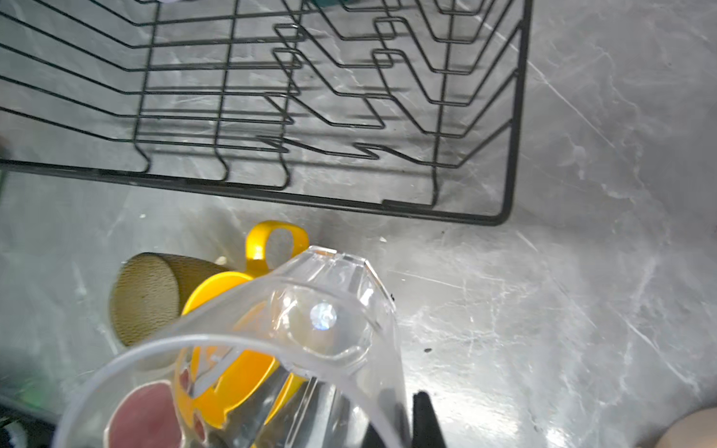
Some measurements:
Query: Could you tell me how far apart the surface at (406,299) and the surface at (278,18) really are (cm)? Just the number.
Result: 30.7
Query: Could you tell me how far apart the surface at (23,298) and the surface at (317,236) really are (cm)? Just the number.
Result: 40.5
Query: Could you tell me how far apart the surface at (428,49) and the surface at (538,317) really are (cm)? Just the number.
Result: 24.1
